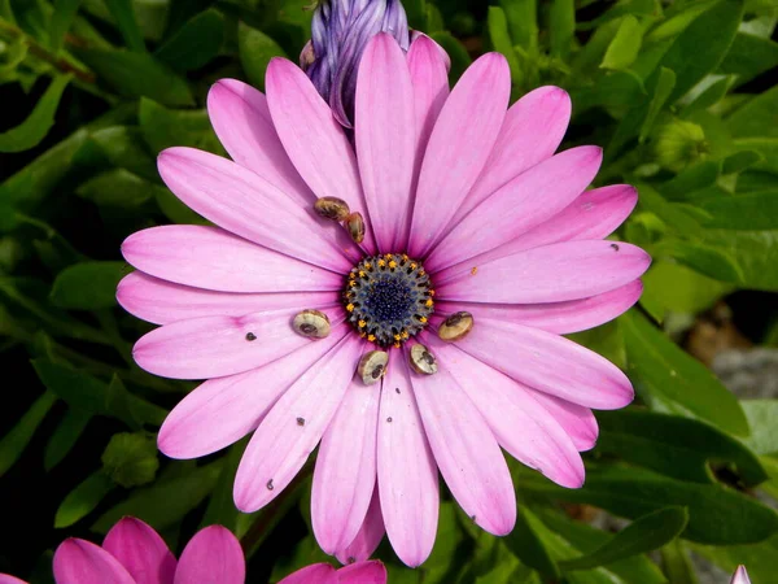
how far is the pink flower petal at pixel 205,300 from the unopened flower bud at pixel 131,460 in real life
Report lengths in centimeters.

Approximately 3.3 centimeters.

how much deeper in the frame is the green leaf at pixel 674,445 than the pink flower petal at pixel 205,300
Report lengths in centimeters.

Approximately 3.2 centimeters.

Can you tell if the flower center disc at pixel 388,299 is more than 9 centimeters away from the camera? Reply YES or NO.

YES.

Is the separation between the unopened flower bud at pixel 131,460 and the camera under 40 centimeters? Reply YES or NO.

YES.

